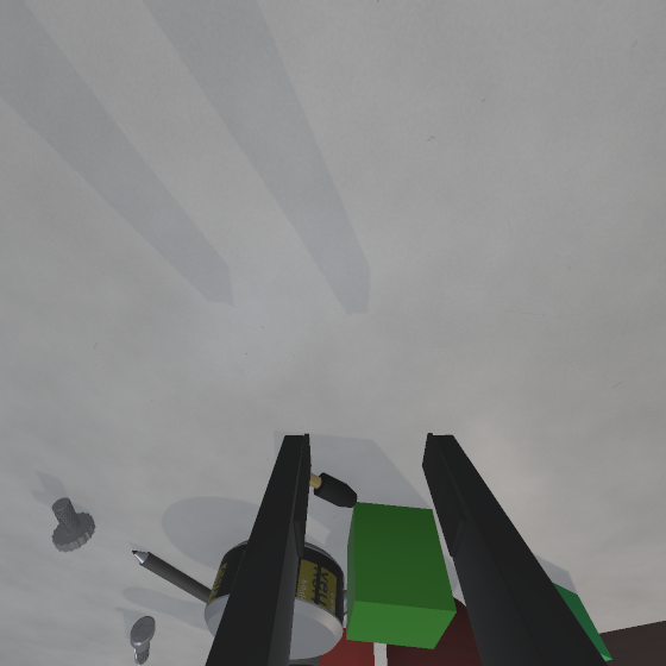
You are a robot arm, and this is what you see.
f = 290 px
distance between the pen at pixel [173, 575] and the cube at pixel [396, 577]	6.8 inches
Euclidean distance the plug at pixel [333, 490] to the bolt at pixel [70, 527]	6.4 inches
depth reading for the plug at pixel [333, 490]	5.8 inches
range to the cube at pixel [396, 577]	5.3 inches
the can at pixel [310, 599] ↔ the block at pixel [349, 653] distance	5.2 inches
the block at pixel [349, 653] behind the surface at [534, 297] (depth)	5.1 inches
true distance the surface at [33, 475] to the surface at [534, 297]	10.8 inches
